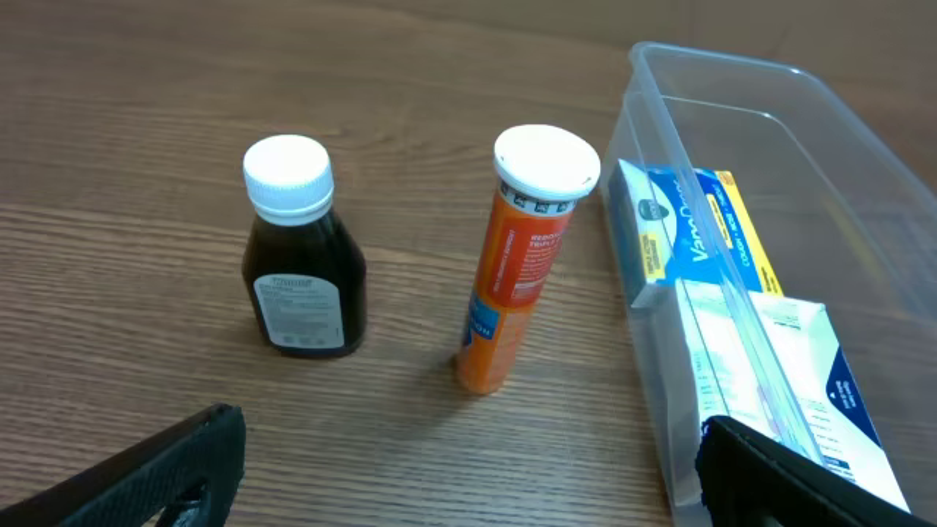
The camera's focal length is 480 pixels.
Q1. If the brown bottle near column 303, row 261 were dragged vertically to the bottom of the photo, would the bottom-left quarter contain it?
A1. yes

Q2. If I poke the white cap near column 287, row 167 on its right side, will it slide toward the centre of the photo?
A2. no

